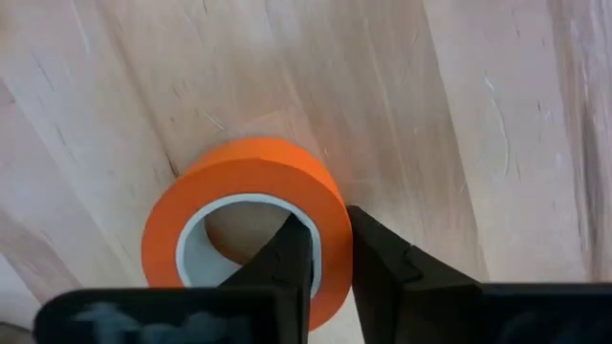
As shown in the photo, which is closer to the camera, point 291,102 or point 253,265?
point 253,265

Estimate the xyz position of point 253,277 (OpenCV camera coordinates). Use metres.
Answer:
(-0.010, 0.021, 0.061)

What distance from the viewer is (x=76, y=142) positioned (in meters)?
0.107

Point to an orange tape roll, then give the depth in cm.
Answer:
(243, 220), 10.9 cm

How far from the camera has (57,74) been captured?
10.0cm

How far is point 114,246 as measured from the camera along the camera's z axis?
12.0 cm

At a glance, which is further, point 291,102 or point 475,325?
point 291,102

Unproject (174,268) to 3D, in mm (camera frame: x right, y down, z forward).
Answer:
(-38, 28, 90)

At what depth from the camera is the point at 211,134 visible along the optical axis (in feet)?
0.339

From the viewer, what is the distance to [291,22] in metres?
0.091

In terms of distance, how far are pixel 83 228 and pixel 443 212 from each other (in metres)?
0.133

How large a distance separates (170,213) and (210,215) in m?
0.024

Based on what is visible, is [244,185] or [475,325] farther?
[244,185]

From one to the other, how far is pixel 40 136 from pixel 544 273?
0.610 feet

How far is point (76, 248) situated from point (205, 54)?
92mm

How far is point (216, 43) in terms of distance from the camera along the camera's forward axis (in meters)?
0.094

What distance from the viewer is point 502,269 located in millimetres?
112

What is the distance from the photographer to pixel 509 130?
97mm
